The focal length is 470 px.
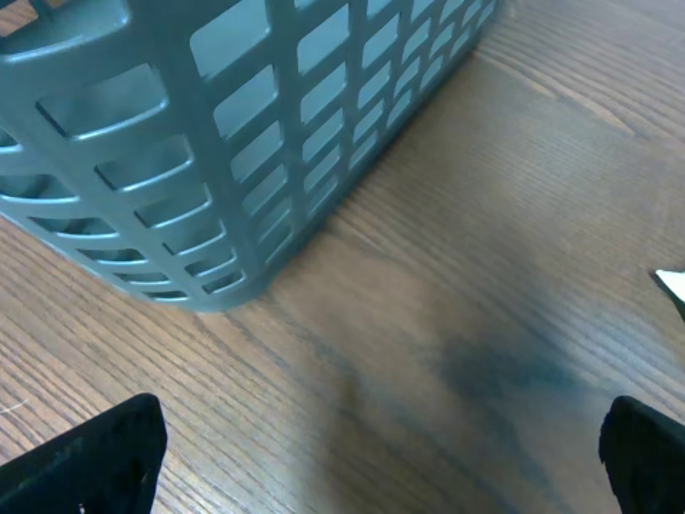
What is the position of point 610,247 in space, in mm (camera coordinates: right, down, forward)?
(162, -6, 267)

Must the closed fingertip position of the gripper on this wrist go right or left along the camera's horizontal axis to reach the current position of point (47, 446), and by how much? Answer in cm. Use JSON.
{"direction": "left", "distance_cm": 5.3}

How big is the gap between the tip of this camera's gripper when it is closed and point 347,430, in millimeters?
142

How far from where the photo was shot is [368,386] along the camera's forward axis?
23.7 cm

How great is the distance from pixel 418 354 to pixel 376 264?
0.058m

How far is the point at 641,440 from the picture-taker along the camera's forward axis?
0.077 metres

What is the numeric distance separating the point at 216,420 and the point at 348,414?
0.065 m

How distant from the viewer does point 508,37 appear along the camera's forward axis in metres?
0.359

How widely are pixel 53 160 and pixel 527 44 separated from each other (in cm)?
35.2

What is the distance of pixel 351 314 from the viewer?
0.255 metres

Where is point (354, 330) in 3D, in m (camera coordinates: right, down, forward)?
(0.007, 0.040, 0.251)

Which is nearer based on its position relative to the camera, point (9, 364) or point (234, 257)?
point (234, 257)

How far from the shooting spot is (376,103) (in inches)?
8.70

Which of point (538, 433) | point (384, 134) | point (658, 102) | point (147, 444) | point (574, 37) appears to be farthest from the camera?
point (574, 37)

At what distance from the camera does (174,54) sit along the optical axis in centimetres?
10.4

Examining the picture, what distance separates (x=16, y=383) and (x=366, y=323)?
0.180 m

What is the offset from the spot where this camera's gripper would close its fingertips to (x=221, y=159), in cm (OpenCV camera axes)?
(-4.3, -6.3, 4.8)

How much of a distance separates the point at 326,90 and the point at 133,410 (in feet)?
0.408

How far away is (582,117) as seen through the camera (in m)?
0.317

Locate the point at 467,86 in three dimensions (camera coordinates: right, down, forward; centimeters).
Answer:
(9.2, -12.6, 33.4)

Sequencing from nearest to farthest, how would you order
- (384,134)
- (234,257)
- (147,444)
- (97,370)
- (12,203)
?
(147,444)
(12,203)
(234,257)
(97,370)
(384,134)

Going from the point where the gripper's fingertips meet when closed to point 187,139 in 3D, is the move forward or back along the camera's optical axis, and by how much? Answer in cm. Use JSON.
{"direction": "forward", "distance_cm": 3.1}

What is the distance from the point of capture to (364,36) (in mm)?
169

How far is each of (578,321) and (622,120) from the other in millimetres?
165

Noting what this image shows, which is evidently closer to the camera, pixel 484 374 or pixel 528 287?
pixel 484 374

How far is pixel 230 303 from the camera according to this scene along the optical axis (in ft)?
0.823

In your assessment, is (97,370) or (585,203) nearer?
(97,370)
